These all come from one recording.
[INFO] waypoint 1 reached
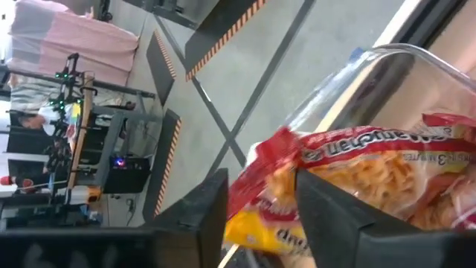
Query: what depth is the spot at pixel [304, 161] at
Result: Approx. 12.7 cm
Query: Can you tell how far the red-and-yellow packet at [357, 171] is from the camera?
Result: Approx. 12.5 cm
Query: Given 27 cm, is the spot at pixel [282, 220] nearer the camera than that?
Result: Yep
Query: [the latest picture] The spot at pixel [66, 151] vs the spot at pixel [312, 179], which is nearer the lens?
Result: The spot at pixel [312, 179]
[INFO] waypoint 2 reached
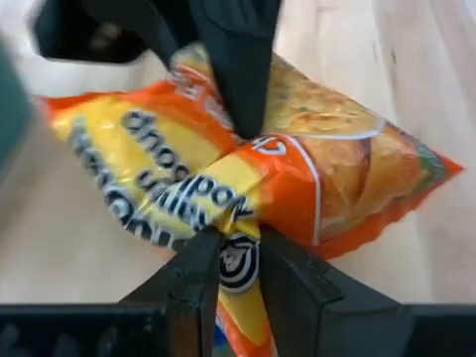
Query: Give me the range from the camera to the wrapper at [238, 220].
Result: Approx. 9.0 cm
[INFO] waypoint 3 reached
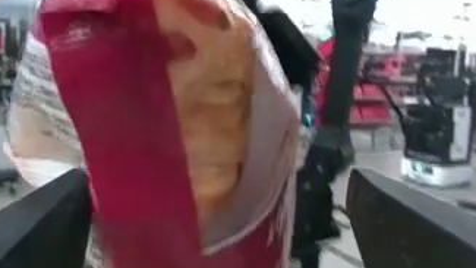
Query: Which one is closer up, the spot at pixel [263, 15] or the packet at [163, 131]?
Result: The packet at [163, 131]
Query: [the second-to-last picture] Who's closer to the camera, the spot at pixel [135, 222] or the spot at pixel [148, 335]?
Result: The spot at pixel [148, 335]
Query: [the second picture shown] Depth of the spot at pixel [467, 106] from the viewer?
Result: Approx. 21.7 cm
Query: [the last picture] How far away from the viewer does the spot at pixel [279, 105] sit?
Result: Approx. 9.9 cm
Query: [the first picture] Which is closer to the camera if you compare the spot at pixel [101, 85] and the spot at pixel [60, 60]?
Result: The spot at pixel [101, 85]
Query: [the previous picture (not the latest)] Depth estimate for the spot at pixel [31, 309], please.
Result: Approx. 3.3 cm
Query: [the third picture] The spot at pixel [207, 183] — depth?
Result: Approx. 9.3 cm
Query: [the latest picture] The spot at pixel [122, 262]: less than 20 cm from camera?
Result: Yep
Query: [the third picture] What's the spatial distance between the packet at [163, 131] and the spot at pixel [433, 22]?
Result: Approx. 402.5 cm
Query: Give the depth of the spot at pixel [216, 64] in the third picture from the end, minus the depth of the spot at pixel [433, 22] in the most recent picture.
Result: -164.8 cm
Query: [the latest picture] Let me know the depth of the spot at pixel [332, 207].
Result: Approx. 76.4 cm
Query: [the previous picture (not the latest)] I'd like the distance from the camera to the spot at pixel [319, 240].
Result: Approx. 10.6 cm
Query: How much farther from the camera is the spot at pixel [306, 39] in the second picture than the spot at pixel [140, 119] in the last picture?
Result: 17.5 cm
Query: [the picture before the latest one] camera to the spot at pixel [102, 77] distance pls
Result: Approx. 24.5 cm
